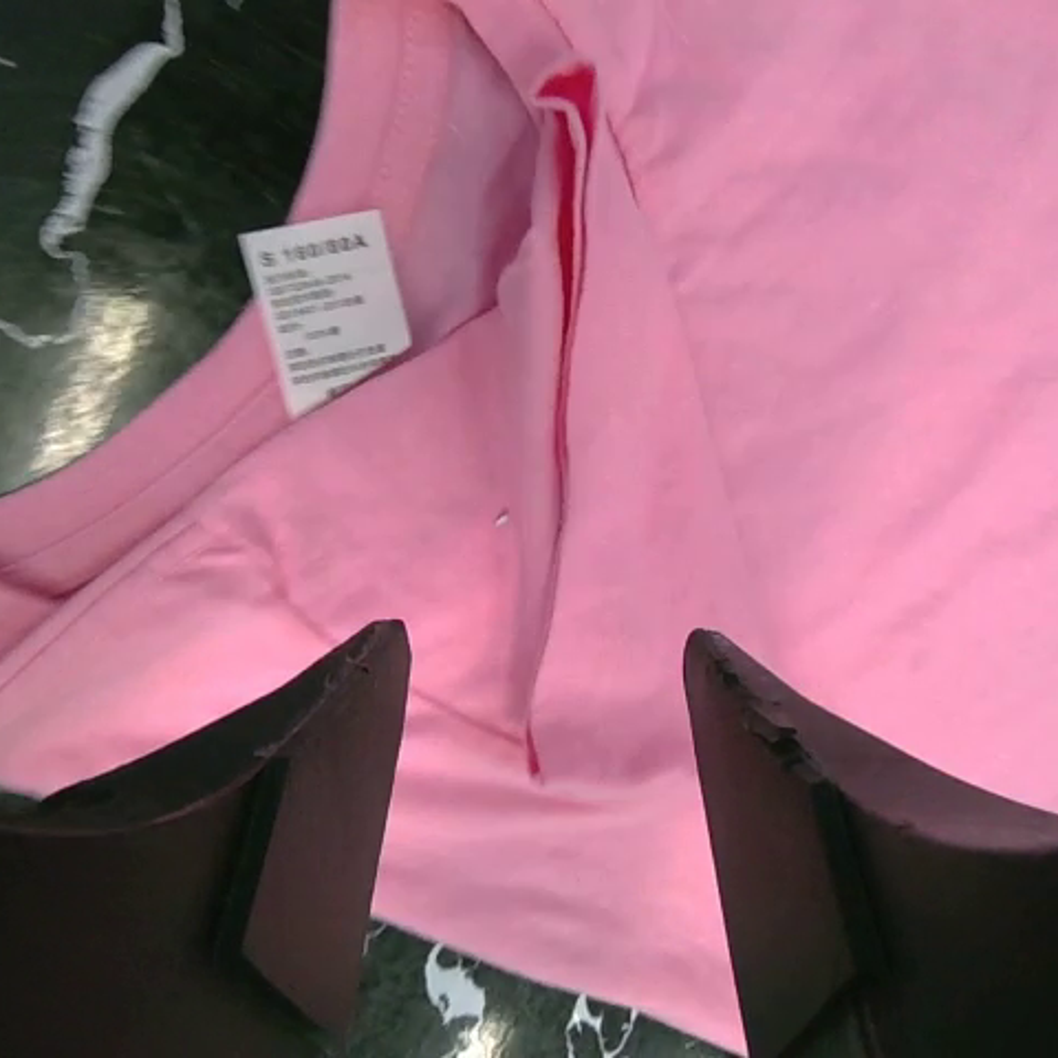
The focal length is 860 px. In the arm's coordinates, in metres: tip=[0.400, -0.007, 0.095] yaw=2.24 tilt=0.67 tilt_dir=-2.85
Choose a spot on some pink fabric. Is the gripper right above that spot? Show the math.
Pink fabric: at (834, 318)
Where the gripper would land: (462, 537)
Error right in the picture ≈ 0.101 m
Error up in the picture ≈ 0.057 m
Picture right, in the arm's axes = (cos(yaw), sin(yaw)) = (cos(2.24), sin(2.24)) = (-0.620, 0.784)
Picture up, in the arm's axes = (-sin(yaw), cos(yaw)) = (-0.784, -0.620)
Move = error right × picture right + error up × picture up = 0.101 × (-0.620, 0.784) + 0.057 × (-0.784, -0.620) = (-0.107, 0.044) m
Target = tip + move = (0.400, -0.007) + (-0.107, 0.044) = (0.293, 0.037) m
Length of the move = √((-0.107)² + 0.044²) = 0.116 m
Lined up (within 0.02 m)? 0.116 ≥ 0.02, so no
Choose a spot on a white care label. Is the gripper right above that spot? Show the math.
White care label: at (320, 274)
Where the gripper would land: (462, 537)
Error right in the picture ≈ -0.032 m
Error up in the picture ≈ 0.064 m
Picture right, in the arm's axes = (cos(yaw), sin(yaw)) = (cos(2.24), sin(2.24)) = (-0.620, 0.784)
Picture up, in the arm's axes = (-sin(yaw), cos(yaw)) = (-0.784, -0.620)
Move = error right × picture right + error up × picture up = -0.032 × (-0.620, 0.784) + 0.064 × (-0.784, -0.620) = (-0.030, -0.065) m
Target = tip + move = (0.400, -0.007) + (-0.030, -0.065) = (0.370, -0.072) m
Length of the move = √((-0.030)² + (-0.065)²) = 0.072 m
Lined up (within 0.02 m)? 0.072 ≥ 0.02, so no
